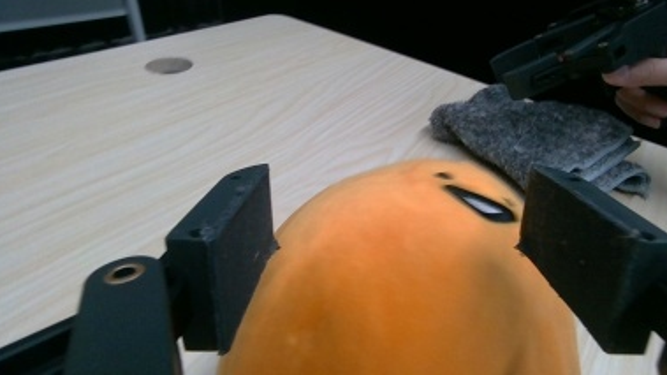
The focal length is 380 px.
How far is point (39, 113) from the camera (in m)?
0.33
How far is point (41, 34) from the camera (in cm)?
166.0
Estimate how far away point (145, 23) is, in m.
1.83
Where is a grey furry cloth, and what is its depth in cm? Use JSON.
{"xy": [521, 132], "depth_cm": 33.0}
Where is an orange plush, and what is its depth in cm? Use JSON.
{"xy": [402, 291], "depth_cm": 9.5}
